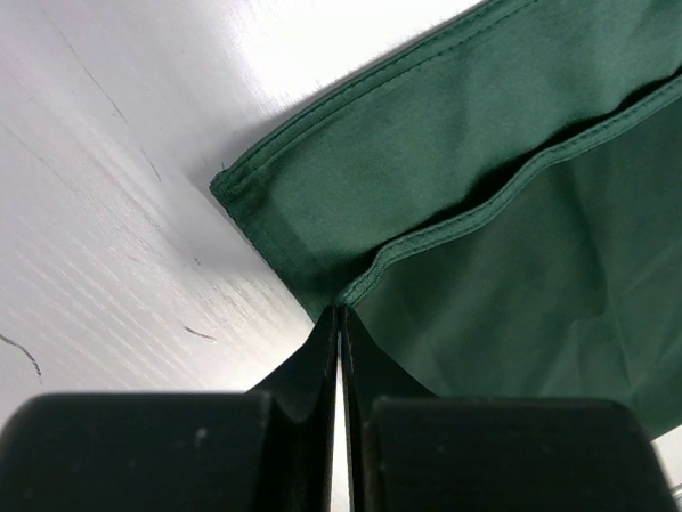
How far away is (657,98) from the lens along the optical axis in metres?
0.155

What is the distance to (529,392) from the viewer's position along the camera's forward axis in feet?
0.717

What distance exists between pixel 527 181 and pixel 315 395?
0.118 metres

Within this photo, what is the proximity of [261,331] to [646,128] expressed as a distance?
159mm

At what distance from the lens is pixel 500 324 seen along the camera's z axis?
0.629 feet

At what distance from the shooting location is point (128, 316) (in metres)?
0.147

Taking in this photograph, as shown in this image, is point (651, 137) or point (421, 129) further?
point (651, 137)

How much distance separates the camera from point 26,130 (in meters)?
0.114

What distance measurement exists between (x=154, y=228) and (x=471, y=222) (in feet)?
0.348

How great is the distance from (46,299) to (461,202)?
138 mm

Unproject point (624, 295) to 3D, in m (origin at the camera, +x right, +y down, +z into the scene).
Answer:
(0.130, 0.018, 0.201)

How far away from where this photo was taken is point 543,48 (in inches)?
5.39

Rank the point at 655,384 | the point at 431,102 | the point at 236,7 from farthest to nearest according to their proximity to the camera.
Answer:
1. the point at 655,384
2. the point at 431,102
3. the point at 236,7

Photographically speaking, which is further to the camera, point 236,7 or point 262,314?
point 262,314

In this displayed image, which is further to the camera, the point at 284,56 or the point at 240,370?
the point at 240,370

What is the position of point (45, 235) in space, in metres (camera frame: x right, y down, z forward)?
(-0.084, -0.006, 0.128)

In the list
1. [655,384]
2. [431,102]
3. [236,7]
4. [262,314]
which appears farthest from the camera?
[655,384]

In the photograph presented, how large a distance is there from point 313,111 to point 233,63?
0.024 meters

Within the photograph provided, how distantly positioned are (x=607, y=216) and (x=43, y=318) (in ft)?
0.675

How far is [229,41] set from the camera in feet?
0.379

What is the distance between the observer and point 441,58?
5.16 inches

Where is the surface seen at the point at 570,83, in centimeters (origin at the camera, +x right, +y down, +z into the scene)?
(7.5, -5.6, 14.5)

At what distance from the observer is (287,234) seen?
0.479 ft
